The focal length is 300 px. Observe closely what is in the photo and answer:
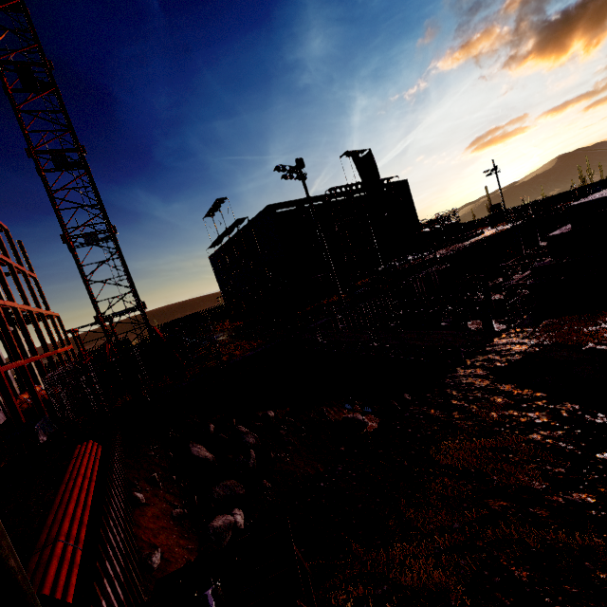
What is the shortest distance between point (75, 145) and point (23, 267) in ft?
53.0

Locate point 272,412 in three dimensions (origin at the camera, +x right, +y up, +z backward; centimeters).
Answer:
(-167, -587, -1641)

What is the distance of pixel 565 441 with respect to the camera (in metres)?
4.62

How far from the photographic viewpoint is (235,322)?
119ft

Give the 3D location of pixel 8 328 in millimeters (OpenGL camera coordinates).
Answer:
(-17841, -1518, -18328)

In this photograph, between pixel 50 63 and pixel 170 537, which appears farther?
pixel 50 63

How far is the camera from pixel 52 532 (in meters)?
5.40

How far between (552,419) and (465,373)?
8.53ft

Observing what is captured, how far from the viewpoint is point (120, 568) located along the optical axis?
6660mm

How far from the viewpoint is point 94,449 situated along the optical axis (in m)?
9.34

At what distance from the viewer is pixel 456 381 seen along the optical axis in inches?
292

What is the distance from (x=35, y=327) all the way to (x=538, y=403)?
3301 cm

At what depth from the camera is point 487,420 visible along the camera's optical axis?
565 centimetres

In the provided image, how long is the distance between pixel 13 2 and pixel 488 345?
97.7ft

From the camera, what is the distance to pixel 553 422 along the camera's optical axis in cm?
508

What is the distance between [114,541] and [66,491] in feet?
5.26

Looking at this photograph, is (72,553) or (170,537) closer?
(72,553)

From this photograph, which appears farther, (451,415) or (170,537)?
(170,537)

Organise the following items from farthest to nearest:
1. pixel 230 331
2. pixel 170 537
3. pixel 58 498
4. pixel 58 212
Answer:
pixel 230 331 → pixel 58 212 → pixel 170 537 → pixel 58 498

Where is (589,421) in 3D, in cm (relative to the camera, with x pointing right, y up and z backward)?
(457, -189, -485)

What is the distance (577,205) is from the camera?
9.38m

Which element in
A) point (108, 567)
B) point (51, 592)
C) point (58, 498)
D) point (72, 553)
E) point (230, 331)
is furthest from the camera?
point (230, 331)

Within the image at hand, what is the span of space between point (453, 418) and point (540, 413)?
4.63 feet
